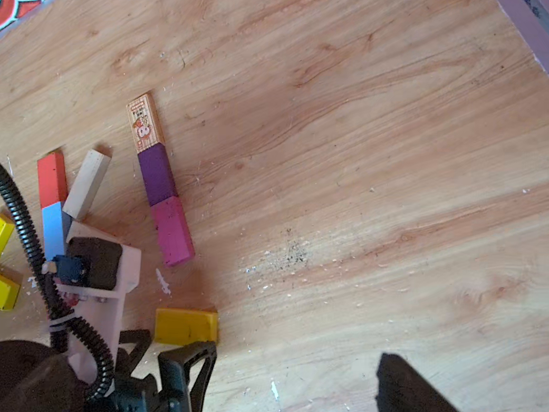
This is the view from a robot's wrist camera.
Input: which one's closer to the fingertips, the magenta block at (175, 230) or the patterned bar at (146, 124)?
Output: magenta block
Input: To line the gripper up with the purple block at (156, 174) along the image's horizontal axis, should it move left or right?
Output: left
